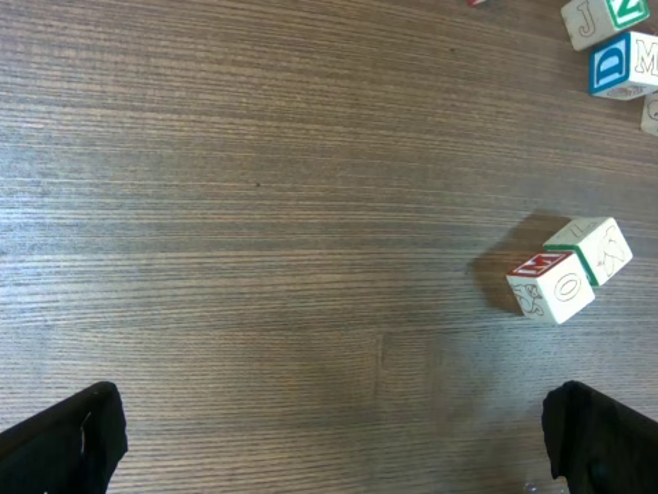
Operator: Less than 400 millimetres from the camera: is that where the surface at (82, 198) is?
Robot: Yep
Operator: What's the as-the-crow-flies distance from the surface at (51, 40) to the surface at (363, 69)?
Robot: ~152 millimetres
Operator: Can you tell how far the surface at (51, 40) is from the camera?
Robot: ~208 millimetres
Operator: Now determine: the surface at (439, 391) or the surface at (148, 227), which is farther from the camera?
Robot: The surface at (439, 391)
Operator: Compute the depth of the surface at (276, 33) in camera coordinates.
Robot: ~233 millimetres
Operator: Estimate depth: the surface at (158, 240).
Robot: ~219 millimetres
